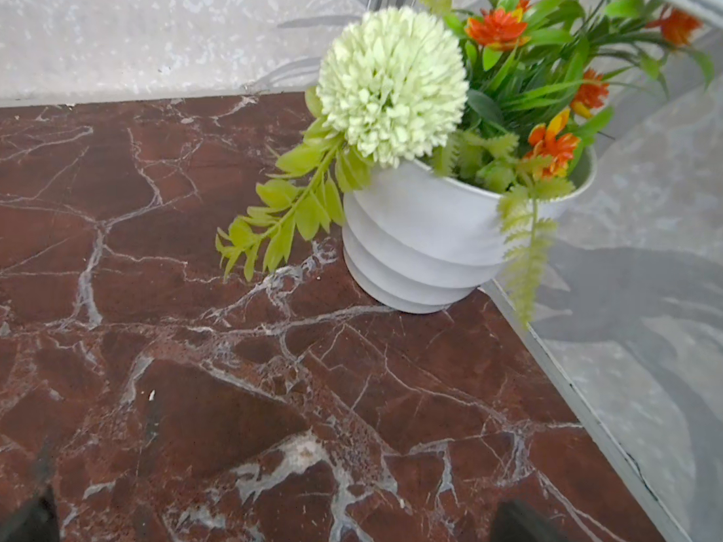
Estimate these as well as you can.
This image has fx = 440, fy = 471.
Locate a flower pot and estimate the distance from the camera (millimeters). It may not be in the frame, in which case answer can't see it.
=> x=418, y=245, 253 millimetres
